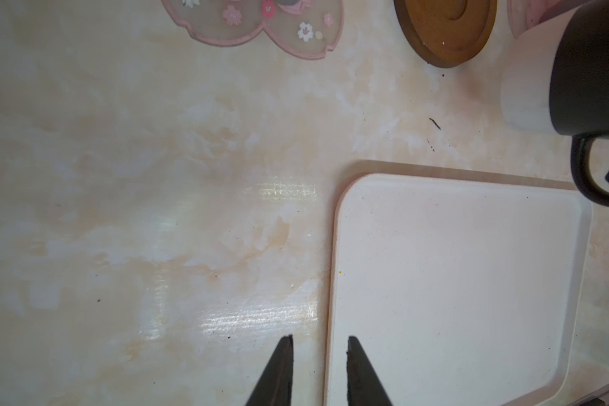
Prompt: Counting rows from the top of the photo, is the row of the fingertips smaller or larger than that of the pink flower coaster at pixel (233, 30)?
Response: Larger.

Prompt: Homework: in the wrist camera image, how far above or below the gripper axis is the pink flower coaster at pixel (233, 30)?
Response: Up by 115 mm.

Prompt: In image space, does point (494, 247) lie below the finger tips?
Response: No.

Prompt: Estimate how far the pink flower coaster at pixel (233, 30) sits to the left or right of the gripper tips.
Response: Left by 55 mm.

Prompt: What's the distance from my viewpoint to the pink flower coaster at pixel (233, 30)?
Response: 154 mm.

